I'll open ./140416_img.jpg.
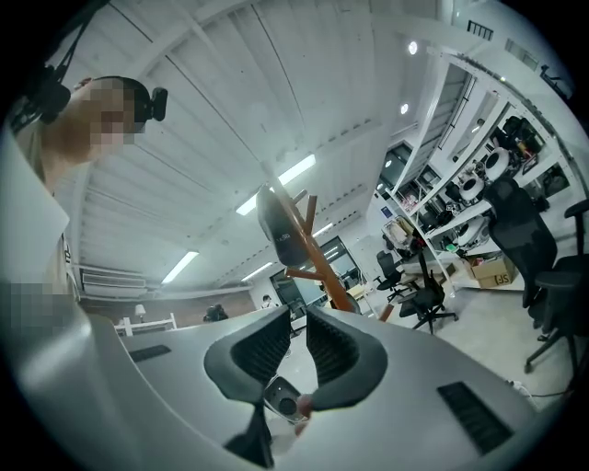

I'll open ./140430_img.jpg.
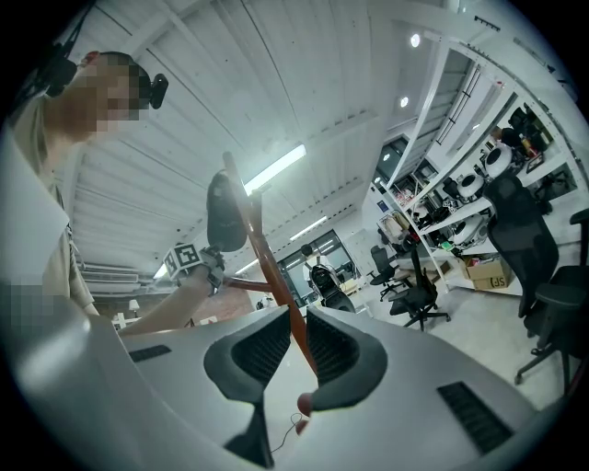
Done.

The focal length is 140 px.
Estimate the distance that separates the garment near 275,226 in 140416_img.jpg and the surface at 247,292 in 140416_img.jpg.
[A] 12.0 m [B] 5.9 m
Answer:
[B] 5.9 m
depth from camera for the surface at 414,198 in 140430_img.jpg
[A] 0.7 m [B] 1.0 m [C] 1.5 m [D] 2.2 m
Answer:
[C] 1.5 m
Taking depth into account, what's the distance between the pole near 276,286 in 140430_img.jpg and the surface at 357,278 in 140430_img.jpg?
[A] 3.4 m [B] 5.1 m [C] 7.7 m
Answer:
[B] 5.1 m
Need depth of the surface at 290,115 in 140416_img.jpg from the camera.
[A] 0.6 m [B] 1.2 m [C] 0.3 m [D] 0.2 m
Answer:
[B] 1.2 m
